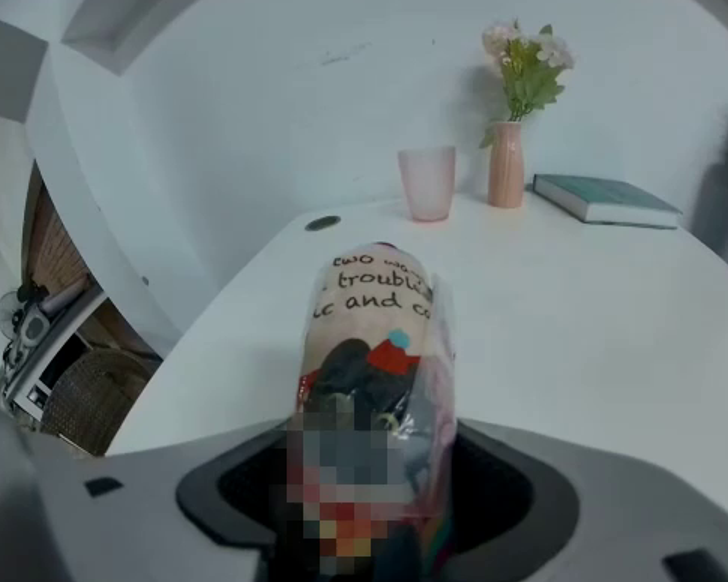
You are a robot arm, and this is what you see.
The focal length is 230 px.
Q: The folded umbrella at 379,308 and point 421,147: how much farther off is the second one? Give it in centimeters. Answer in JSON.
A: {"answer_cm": 29.2}
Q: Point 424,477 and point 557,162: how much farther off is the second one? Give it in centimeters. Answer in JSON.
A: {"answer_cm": 27.1}
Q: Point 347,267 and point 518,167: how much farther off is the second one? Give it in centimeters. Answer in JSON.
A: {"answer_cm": 17.7}
